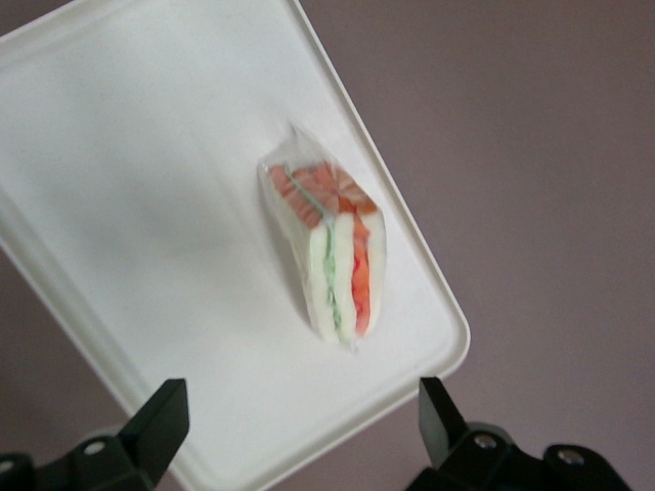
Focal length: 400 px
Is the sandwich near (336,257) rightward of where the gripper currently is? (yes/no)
yes
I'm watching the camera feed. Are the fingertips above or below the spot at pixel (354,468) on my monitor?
above
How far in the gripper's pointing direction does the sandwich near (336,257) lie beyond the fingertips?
about 9.1 cm
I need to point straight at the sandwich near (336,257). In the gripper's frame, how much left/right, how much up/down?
right: 1.2 cm; up: 3.5 cm
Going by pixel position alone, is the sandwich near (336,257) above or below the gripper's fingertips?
above
